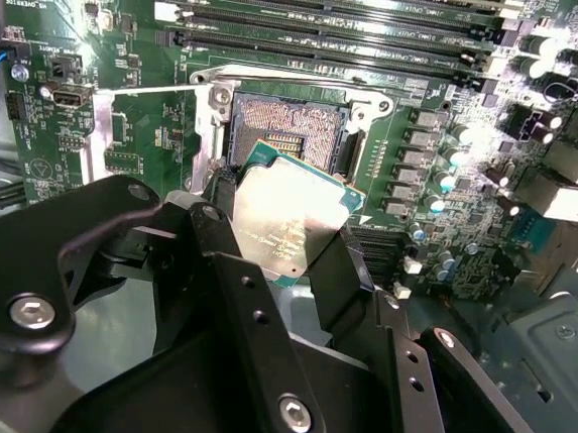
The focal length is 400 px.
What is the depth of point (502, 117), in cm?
20.8
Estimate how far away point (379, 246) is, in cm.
24.8
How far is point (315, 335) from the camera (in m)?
0.23
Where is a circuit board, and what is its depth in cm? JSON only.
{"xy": [455, 66], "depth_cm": 19.0}
